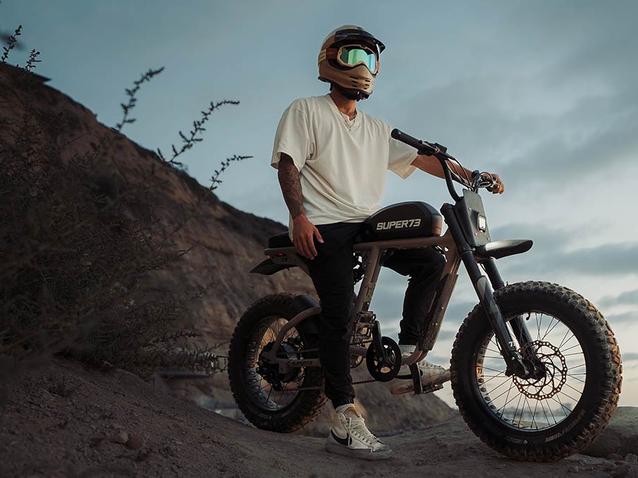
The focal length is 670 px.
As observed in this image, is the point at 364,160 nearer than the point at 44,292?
No

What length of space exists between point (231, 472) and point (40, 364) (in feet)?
3.93

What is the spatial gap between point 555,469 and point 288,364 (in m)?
1.92

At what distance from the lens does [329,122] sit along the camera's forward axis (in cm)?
430

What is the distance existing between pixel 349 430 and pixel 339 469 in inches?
14.4

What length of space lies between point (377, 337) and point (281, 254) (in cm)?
96

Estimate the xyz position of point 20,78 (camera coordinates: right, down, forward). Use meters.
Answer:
(-1.76, -0.95, 4.01)

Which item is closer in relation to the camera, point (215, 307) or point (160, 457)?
point (160, 457)

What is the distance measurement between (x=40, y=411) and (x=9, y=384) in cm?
25

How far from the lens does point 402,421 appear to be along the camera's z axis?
11.3 metres

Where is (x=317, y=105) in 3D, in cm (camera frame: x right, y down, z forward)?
(-1, -86, 432)

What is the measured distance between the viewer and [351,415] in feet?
13.2

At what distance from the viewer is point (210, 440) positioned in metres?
3.60

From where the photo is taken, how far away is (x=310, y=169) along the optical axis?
4.33m

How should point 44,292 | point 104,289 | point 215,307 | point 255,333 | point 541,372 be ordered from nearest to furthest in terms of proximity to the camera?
point 44,292, point 104,289, point 541,372, point 255,333, point 215,307

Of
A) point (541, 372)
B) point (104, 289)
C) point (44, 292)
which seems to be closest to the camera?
point (44, 292)

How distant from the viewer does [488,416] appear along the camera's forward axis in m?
3.75

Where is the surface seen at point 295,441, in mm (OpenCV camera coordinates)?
(-152, 1350, 4479)

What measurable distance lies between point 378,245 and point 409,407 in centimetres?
810

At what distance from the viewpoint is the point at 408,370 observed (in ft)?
13.9

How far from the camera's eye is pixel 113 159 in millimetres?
3139

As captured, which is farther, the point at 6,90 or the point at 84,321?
the point at 6,90

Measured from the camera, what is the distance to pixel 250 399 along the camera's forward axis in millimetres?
5186
